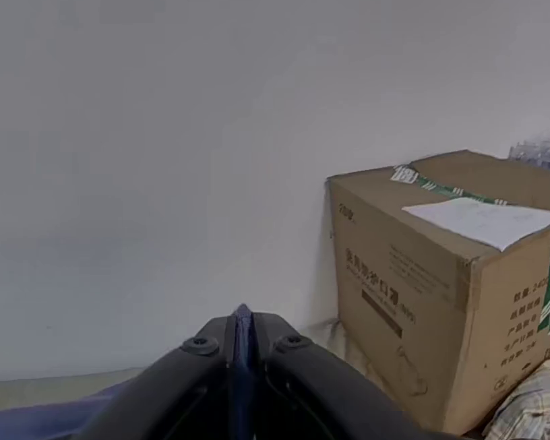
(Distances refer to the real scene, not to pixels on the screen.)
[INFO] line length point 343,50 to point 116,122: 70cm
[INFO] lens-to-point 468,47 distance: 116cm
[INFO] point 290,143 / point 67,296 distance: 85cm
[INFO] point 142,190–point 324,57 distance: 66cm
